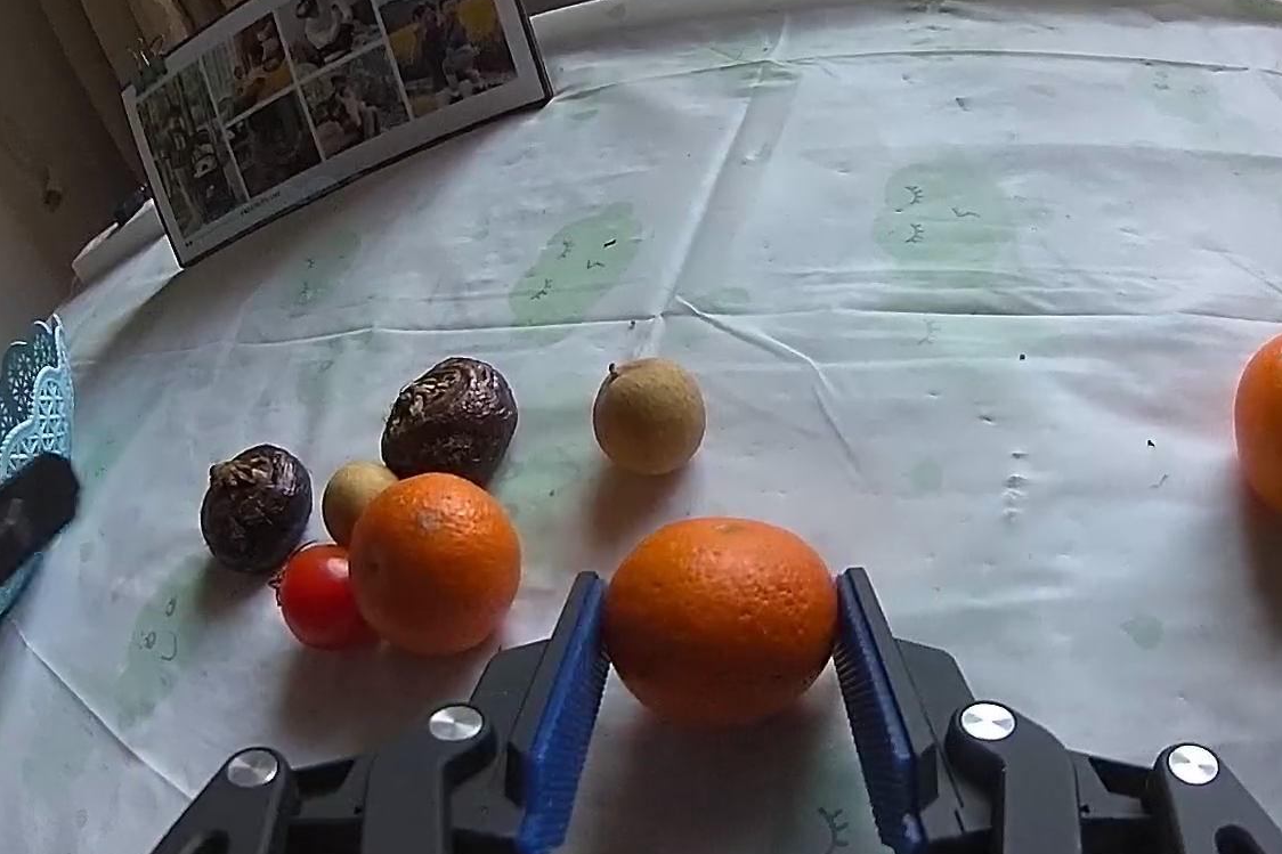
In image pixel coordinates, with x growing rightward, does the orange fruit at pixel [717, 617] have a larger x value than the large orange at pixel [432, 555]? Yes
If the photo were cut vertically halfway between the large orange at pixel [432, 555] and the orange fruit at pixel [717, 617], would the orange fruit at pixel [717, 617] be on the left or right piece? Right
